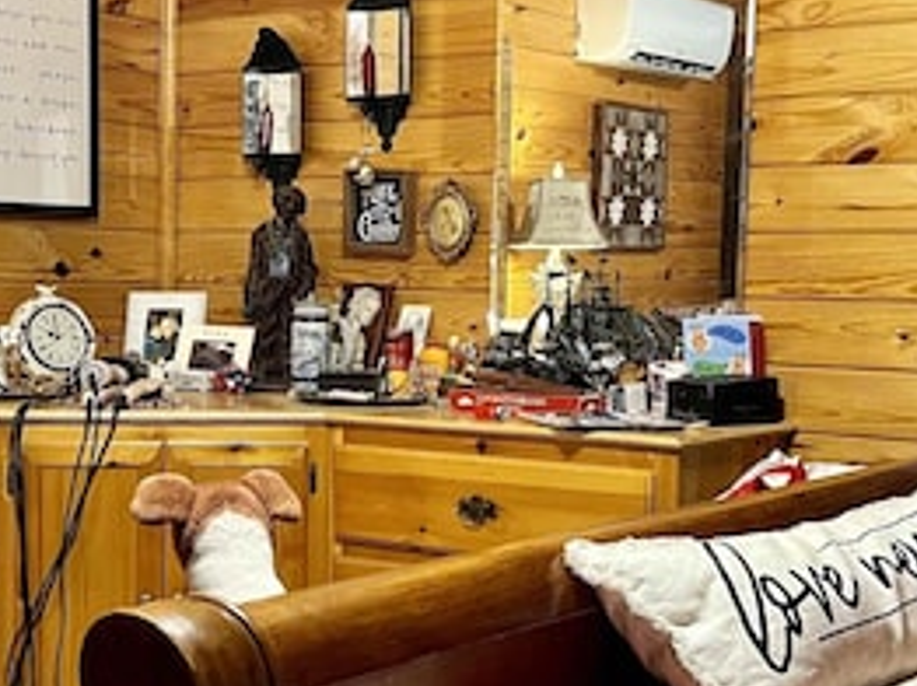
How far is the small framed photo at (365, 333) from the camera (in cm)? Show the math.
Opposite edges: (367, 282), (355, 373)
Actual span ≈ 21.0 cm
Span in pixels = √((367 - 355)² + (373 - 282)²) = 92 px
Focal length ≈ 1740 px
Depth = focal length · actual span / span in pixels = 1740 · 21.0 / 92 = 397.2 cm
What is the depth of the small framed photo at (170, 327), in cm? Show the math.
Opposite edges: (124, 322), (207, 322)
Actual span ≈ 19.5 cm
Span in pixels = 207 - 124 = 83 px
Depth = focal length · actual span / span in pixels = 1740 · 19.5 / 83 = 408.8 cm
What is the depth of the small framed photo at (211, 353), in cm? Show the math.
Opposite edges: (168, 369), (249, 369)
Actual span ≈ 18.8 cm
Span in pixels = 249 - 168 = 81 px
Depth = focal length · actual span / span in pixels = 1740 · 18.8 / 81 = 403.9 cm
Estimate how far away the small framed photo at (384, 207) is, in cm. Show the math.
Opposite edges: (379, 169), (379, 256)
Actual span ≈ 20.4 cm
Span in pixels = 256 - 169 = 87 px
Depth = focal length · actual span / span in pixels = 1740 · 20.4 / 87 = 408.0 cm
